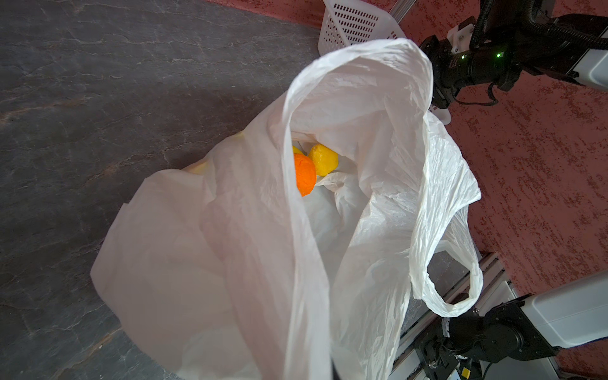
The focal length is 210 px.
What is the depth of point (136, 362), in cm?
22.1
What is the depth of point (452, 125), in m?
0.628
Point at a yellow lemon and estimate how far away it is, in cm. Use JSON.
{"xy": [321, 155], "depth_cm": 34.0}
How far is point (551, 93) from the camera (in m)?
0.465
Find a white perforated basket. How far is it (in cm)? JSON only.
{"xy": [355, 22], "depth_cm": 57.0}
